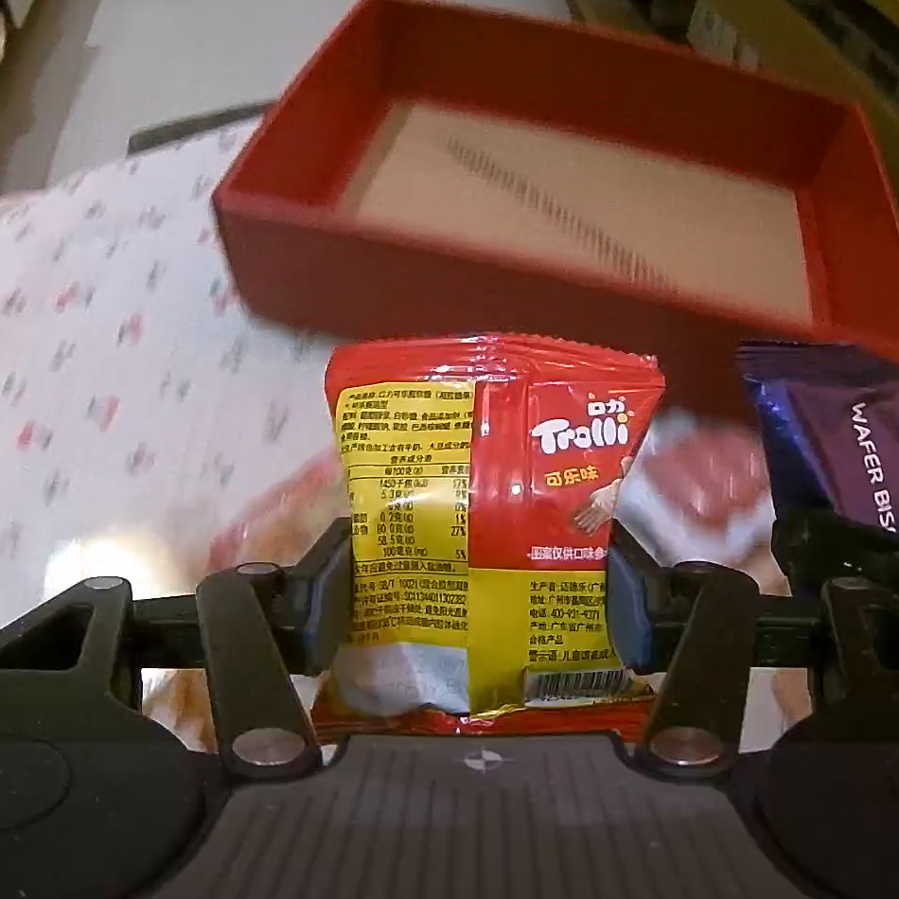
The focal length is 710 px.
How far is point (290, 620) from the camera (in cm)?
10.0
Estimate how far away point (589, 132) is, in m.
0.397
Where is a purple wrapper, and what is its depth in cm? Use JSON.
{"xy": [849, 443], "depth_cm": 16.4}
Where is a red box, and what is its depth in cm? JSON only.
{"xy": [565, 96], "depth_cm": 38.2}
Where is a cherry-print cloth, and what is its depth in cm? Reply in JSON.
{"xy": [49, 370], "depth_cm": 27.9}
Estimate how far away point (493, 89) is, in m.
0.388
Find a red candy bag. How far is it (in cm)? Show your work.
Pixel: (485, 455)
Endpoints: (494, 335), (495, 713)
Size in the image = sqrt((495 - 494)**2 + (713 - 335)**2) = 378 px
Actual size ~ 7.9 cm
Depth = focal length * actual size / size in the image = 710 * 7.9 / 378 = 14.8 cm
